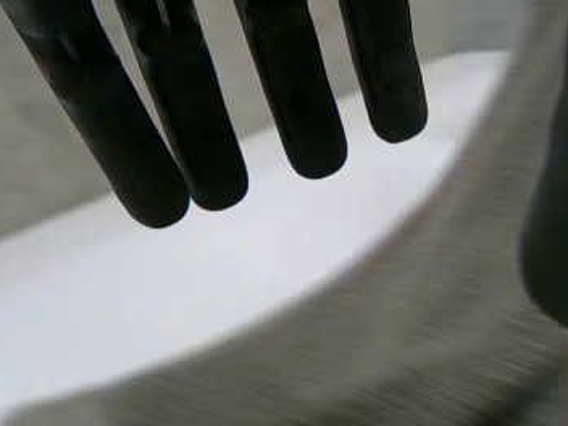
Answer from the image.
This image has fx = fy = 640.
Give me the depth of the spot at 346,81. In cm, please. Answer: Approximately 90.8 cm.
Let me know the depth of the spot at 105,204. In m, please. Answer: It's about 0.720 m away.
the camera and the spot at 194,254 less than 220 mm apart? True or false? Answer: False
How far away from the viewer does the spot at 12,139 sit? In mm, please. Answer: Around 686 mm.
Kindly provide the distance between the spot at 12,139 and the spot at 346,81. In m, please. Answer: Estimated: 0.443 m.
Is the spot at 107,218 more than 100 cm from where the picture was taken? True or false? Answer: False
